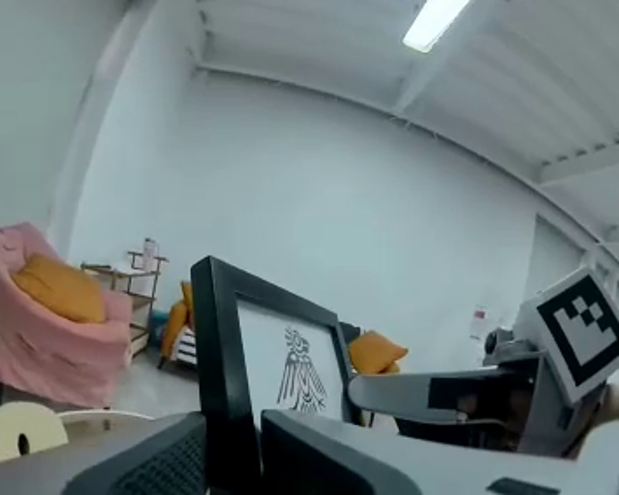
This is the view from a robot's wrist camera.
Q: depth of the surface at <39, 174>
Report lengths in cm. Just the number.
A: 91.6
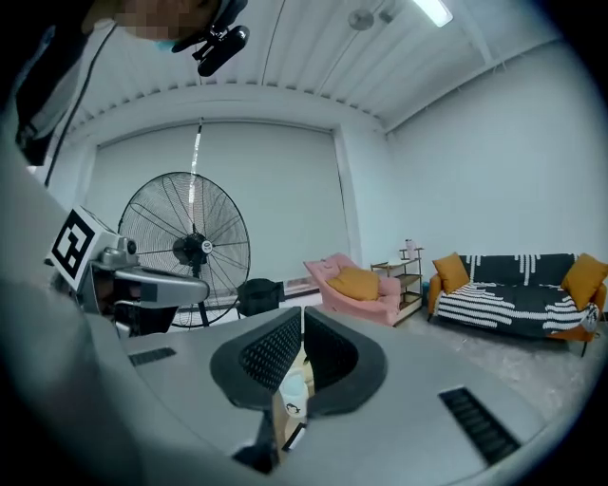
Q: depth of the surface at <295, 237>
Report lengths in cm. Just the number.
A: 149.4
